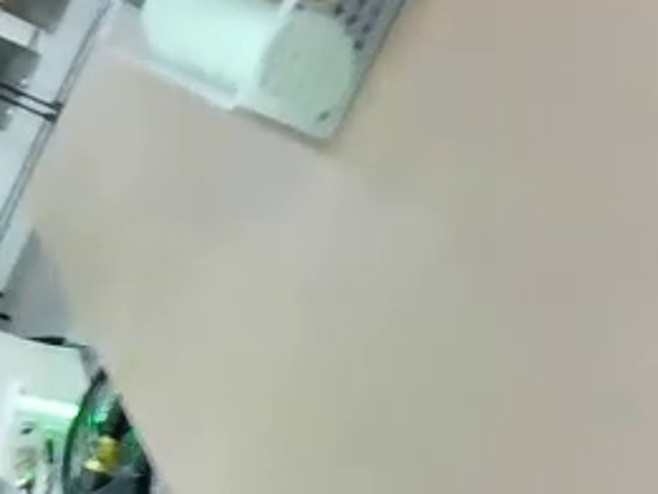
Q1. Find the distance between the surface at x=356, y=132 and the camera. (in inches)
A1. 21.2 in.

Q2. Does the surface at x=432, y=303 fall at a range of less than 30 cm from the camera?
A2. No.

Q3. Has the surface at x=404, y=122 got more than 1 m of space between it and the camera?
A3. No.

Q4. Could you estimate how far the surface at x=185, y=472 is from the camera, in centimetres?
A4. 55.6 cm.

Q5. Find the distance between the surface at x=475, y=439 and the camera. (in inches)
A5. 14.7 in.

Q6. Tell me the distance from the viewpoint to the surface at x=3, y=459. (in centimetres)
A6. 104.1 cm.

